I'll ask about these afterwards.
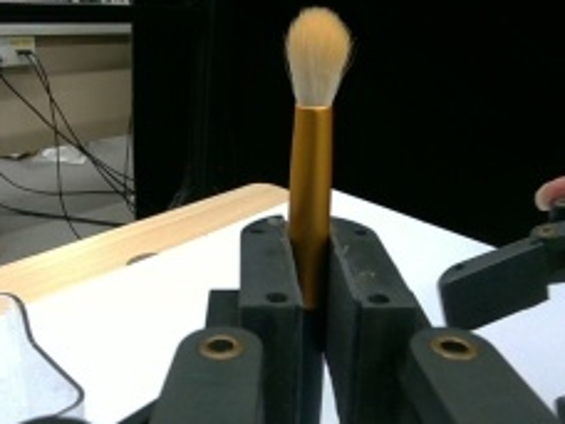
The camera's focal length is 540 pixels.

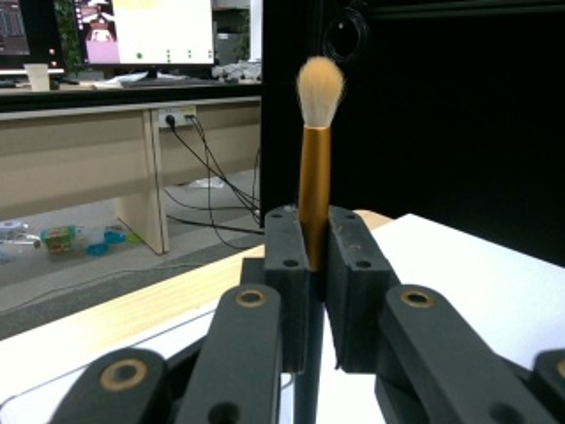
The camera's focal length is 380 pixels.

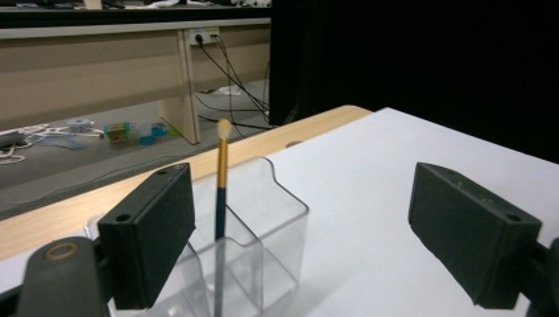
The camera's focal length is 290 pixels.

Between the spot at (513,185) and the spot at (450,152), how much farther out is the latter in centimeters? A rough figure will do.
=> 7 centimeters
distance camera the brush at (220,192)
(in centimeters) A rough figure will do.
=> 20 centimeters
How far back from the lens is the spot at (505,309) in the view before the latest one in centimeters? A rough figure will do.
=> 40 centimeters
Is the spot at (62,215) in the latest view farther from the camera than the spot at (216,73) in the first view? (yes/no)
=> no
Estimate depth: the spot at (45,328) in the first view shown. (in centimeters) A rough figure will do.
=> 35 centimeters
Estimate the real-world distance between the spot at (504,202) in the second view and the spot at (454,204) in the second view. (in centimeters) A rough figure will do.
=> 14 centimeters
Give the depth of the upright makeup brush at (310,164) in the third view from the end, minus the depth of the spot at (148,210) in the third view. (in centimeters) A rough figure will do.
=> 3 centimeters
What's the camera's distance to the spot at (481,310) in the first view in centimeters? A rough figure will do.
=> 19 centimeters
